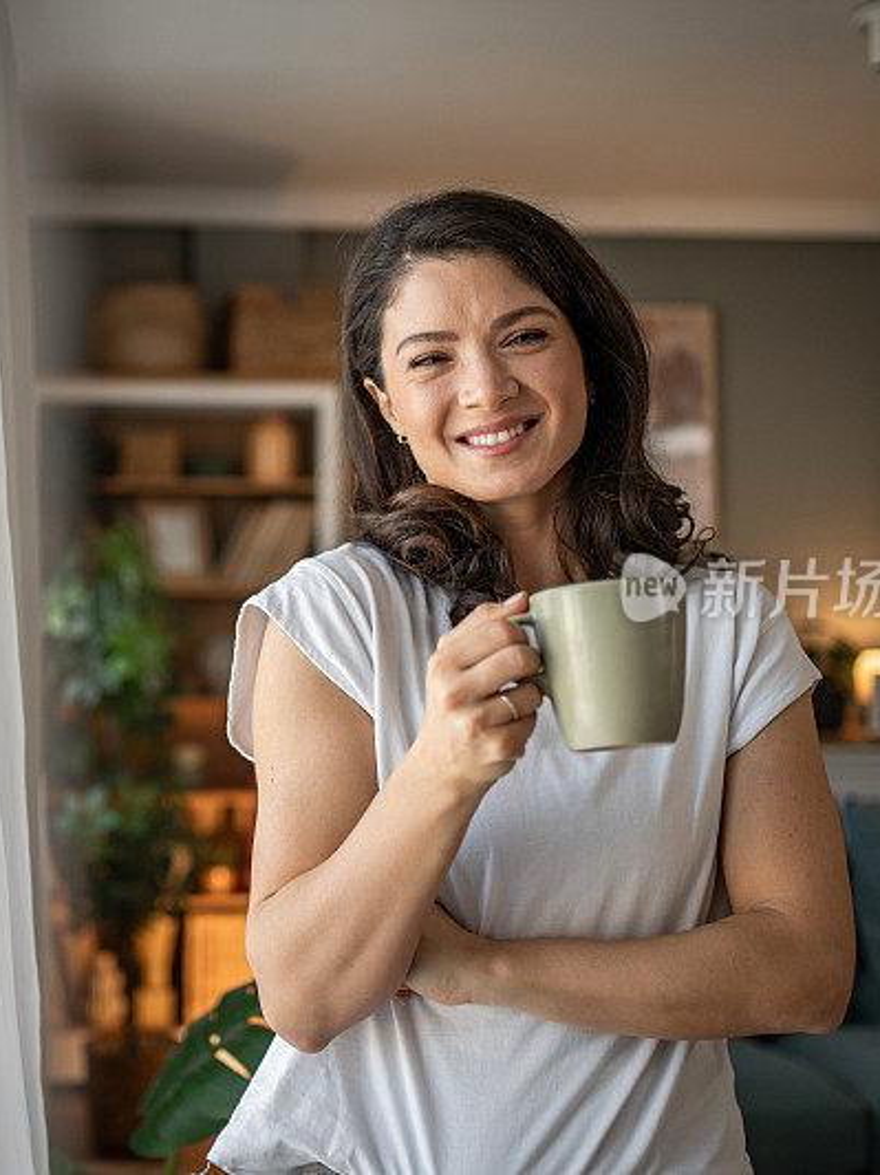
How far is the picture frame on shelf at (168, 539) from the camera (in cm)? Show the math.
Edges: (171, 500), (171, 578)
Real size ≈ 24.5 cm
Size in the image = 578 - 500 = 78 px
Focal length ≈ 1450 px
Distance from the camera = focal length × real size / size in the image = 1450 × 24.5 / 78 = 455.4 cm
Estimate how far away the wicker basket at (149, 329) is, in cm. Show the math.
Edges: (89, 332), (208, 332)
Real size ≈ 36.7 cm
Size in the image = 208 - 89 = 119 px
Distance from the camera = focal length × real size / size in the image = 1450 × 36.7 / 119 = 447.2 cm
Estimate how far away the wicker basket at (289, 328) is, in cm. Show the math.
Edges: (225, 333), (340, 333)
Real size ≈ 35.4 cm
Size in the image = 340 - 225 = 115 px
Distance from the camera = focal length × real size / size in the image = 1450 × 35.4 / 115 = 446.3 cm
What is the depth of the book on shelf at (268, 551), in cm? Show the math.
Edges: (224, 546), (313, 546)
Real size ≈ 27.6 cm
Size in the image = 313 - 224 = 89 px
Distance from the camera = focal length × real size / size in the image = 1450 × 27.6 / 89 = 449.7 cm
